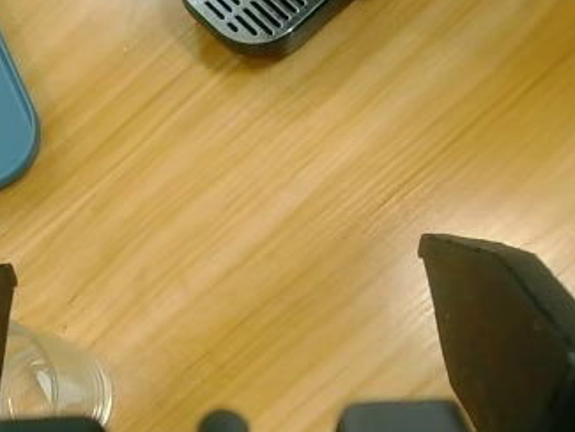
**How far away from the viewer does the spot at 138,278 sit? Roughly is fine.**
29cm.

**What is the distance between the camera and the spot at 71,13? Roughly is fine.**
35cm.

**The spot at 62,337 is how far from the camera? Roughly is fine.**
28cm.

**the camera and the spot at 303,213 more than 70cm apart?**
No.

